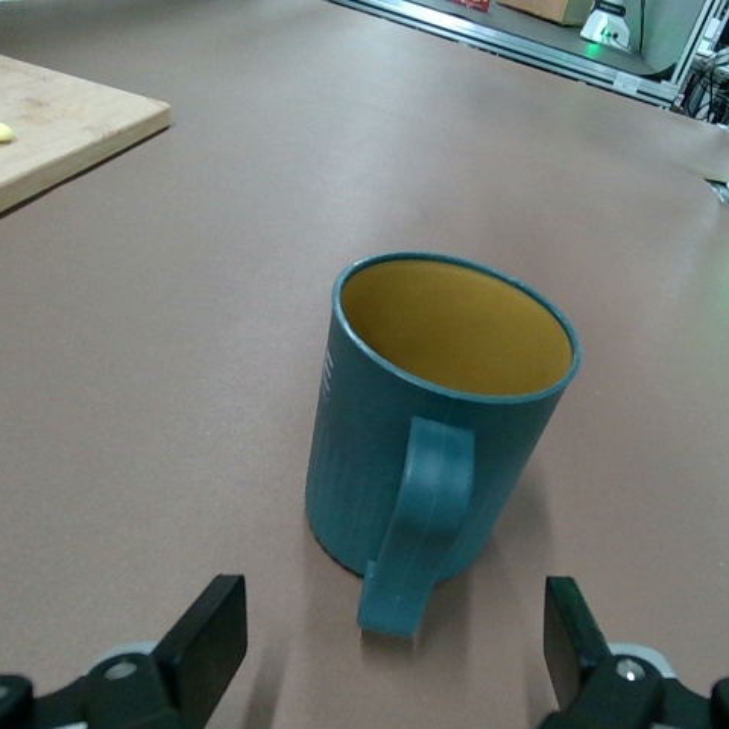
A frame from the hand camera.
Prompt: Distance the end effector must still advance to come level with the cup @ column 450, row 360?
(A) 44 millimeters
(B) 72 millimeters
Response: B

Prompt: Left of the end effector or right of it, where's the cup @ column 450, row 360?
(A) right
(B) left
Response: A

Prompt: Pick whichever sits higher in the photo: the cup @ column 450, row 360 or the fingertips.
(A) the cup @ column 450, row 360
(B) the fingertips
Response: A

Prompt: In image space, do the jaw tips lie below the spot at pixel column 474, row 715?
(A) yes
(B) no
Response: B

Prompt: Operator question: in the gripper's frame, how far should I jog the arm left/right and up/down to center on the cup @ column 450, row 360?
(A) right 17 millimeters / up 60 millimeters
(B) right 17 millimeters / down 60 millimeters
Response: A

